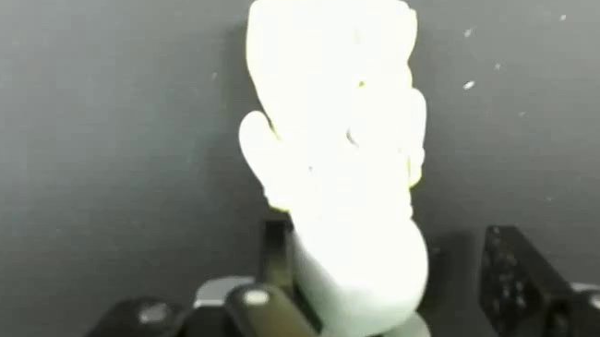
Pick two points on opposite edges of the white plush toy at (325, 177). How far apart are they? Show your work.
Actual size ≈ 3.8 cm
Edges: (258, 179), (420, 175)
Apparent size = √((420 - 258)² + (179 - 175)²) = 162 px
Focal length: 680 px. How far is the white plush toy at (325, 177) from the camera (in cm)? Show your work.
Depth = focal length × actual size / apparent size = 680 × 3.8 / 162 = 16.0 cm
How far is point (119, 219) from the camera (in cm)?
17.5
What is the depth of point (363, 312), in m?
0.146
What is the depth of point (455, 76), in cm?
17.2
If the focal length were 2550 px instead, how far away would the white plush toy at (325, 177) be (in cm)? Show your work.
Depth = focal length × actual size / apparent size = 2550 × 3.8 / 162 = 59.8 cm
